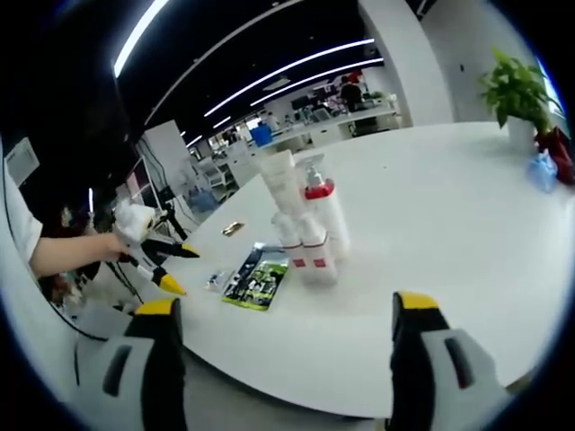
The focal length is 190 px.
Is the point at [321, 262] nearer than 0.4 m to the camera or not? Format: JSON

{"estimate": true}

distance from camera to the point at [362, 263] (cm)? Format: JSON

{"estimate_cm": 26.4}

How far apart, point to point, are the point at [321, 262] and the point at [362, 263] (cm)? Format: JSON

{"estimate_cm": 7.9}

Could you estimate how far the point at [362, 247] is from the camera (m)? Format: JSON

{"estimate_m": 0.293}

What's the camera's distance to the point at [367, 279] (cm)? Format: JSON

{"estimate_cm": 23.6}

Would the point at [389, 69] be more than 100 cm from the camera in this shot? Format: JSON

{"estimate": true}

